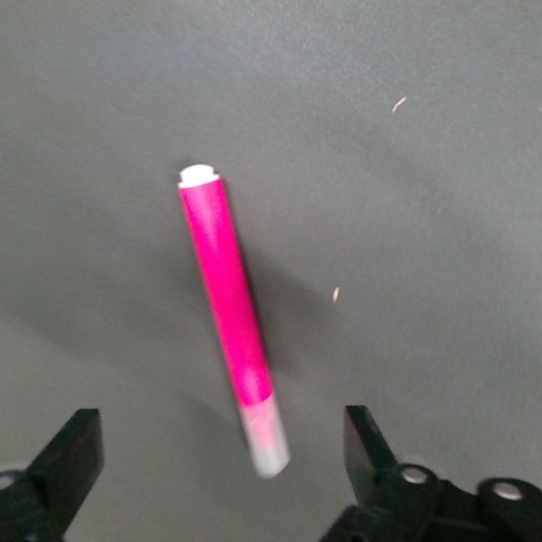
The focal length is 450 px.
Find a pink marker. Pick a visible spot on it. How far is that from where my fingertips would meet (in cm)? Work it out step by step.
Where the fingertips would meet: at (224, 439), depth ≈ 16.4 cm
Pink marker: at (230, 314), depth ≈ 17.3 cm
Forward = object depth − fingertip depth = 17.3 − 16.4 = 0.9 cm
Right of the fingertips ≈ 0.2 cm
Down from the fingertips ≈ -4.5 cm
Distance = √(forward² + right² + down²) = √(0.9² + 0.2² + (-4.5)²) = 4.6 cm
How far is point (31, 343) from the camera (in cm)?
20.7
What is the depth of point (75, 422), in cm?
14.0
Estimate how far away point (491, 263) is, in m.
0.162
